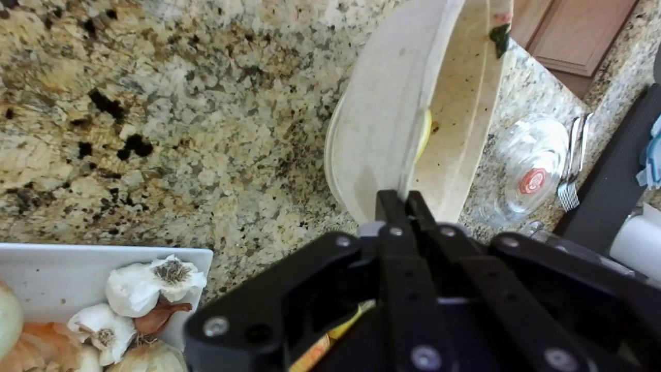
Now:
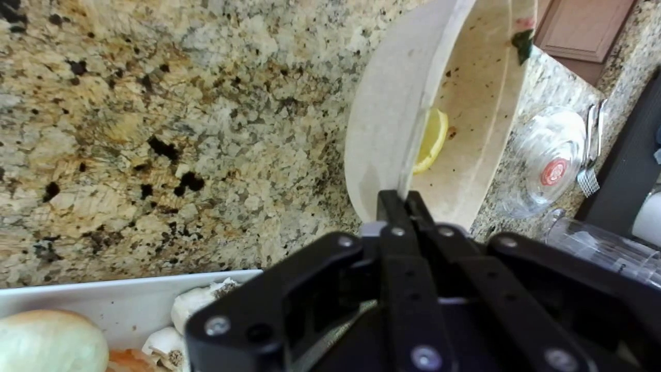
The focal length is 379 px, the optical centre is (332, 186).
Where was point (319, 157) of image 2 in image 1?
[284, 136]
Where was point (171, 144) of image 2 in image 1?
[116, 101]
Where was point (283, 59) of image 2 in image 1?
[248, 23]
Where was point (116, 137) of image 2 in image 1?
[52, 85]
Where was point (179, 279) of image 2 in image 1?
[118, 251]
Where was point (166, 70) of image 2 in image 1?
[113, 17]
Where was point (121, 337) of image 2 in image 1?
[46, 309]
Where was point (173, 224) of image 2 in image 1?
[115, 191]
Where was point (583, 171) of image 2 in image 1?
[564, 185]
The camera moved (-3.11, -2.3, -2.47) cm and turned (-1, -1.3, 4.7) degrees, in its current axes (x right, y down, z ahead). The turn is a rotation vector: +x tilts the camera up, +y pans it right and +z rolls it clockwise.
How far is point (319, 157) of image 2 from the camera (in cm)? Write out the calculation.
Same point in image 1: (284, 136)
Lens distortion: small
Without the rotation = (284, 136) rotated by (1, 1.3, -4.7) degrees = (288, 133)
Parallax in x = 288 - 319 = -31 px
Pixels from centre = 288 - 332 = -44 px
Depth = (focal length × move right - pixels from centre × move ahead) / parallax = (379 × (-3.11) - (-44) × (-2.47)) / (-31) = (-1178.69 - 108.68) / (-31) = -1287.37 / (-31) = 41.5 cm
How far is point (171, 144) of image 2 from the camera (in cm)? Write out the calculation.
Same point in image 1: (116, 101)
Lens distortion: small
Without the rotation = (116, 101) rotated by (1, 1.3, -4.7) degrees = (120, 113)
Parallax in x = 120 - 171 = -51 px
Pixels from centre = 120 - 332 = -212 px
Depth = (focal length × move right - pixels from centre × move ahead) / parallax = (379 × (-3.11) - (-212) × (-2.47)) / (-51) = (-1178.69 - 523.64) / (-51) = -1702.33 / (-51) = 33.4 cm
